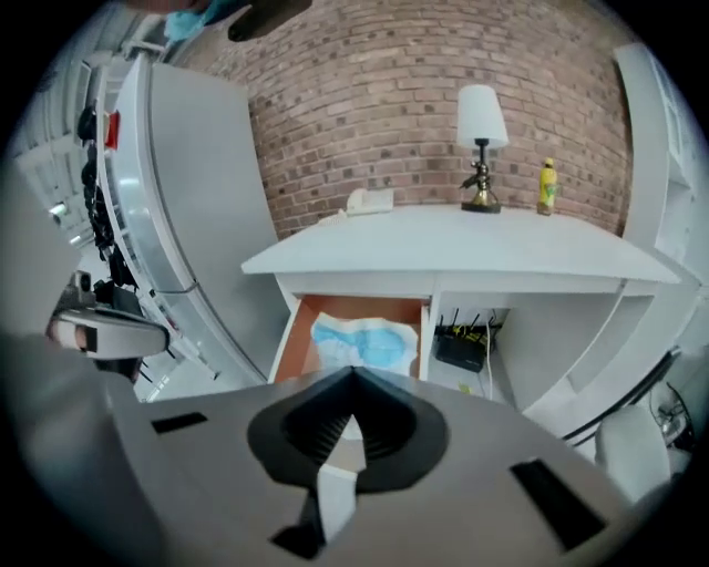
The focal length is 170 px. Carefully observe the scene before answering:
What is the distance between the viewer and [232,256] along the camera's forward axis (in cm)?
56.5

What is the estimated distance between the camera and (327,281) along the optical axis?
303 millimetres

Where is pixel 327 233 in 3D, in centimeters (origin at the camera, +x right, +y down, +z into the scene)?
(-7.1, -12.4, 38.6)

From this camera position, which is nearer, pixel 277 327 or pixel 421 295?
pixel 421 295

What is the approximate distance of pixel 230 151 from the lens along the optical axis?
0.474 metres

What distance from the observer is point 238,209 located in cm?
57.2

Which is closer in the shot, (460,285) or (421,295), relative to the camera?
(460,285)

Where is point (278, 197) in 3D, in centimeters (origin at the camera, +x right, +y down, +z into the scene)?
(-41.3, -46.0, 77.2)

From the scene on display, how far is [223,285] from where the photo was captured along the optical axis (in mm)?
531

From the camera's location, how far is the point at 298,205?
2.544ft

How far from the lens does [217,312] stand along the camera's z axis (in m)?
0.505

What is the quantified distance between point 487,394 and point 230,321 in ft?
3.951

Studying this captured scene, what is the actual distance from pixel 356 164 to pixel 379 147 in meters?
0.120

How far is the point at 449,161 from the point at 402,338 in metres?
0.755

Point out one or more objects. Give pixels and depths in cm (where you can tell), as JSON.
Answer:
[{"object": "yellow bottle", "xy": [546, 186]}, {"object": "black router", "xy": [460, 346], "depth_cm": 81.6}, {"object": "white phone", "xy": [369, 202], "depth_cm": 56.8}, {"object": "lamp", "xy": [478, 144]}]

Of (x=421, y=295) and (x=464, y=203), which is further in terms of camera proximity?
(x=464, y=203)

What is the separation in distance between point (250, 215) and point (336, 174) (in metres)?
0.423

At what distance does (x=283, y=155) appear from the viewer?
64.8cm
